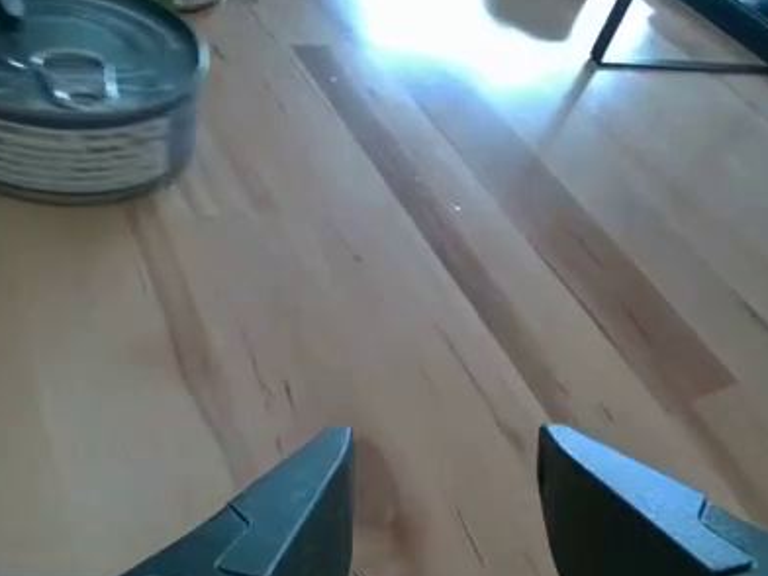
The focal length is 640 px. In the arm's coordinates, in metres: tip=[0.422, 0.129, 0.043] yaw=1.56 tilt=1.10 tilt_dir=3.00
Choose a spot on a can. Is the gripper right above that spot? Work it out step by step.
Can: pixel (55, 96)
Spot straight below the gripper: (386, 571)
Gap right in the image ≈ -0.106 m
Gap up in the image ≈ 0.112 m
Image right, in the arm's axes = (cos(yaw), sin(yaw)) = (cos(1.56), sin(1.56)) = (0.011, 1.000)
Image up, in the arm's axes = (-sin(yaw), cos(yaw)) = (-1.000, 0.011)
Move = gap right × image right + gap up × image up = -0.106 × (0.011, 1.000) + 0.112 × (-1.000, 0.011) = (-0.113, -0.105) m
Target = tip + move = (0.422, 0.129) + (-0.113, -0.105) = (0.309, 0.024) m
Length of the move = √((-0.113)² + (-0.105)²) = 0.154 m
Lined up (within 0.02 m)? 0.154 ≥ 0.02, so no
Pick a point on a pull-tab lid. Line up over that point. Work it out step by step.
Pull-tab lid: pixel (98, 57)
Spot straight below the gripper: (386, 571)
Gap right in the image ≈ -0.103 m
Gap up in the image ≈ 0.139 m
Image right, in the arm's axes = (cos(yaw), sin(yaw)) = (cos(1.56), sin(1.56)) = (0.011, 1.000)
Image up, in the arm's axes = (-sin(yaw), cos(yaw)) = (-1.000, 0.011)
Move = gap right × image right + gap up × image up = -0.103 × (0.011, 1.000) + 0.139 × (-1.000, 0.011) = (-0.140, -0.101) m
Target = tip + move = (0.422, 0.129) + (-0.140, -0.101) = (0.282, 0.028) m
Length of the move = √((-0.140)² + (-0.101)²) = 0.173 m
Lined up before moving (within 0.02 m)? 0.173 ≥ 0.02, so no
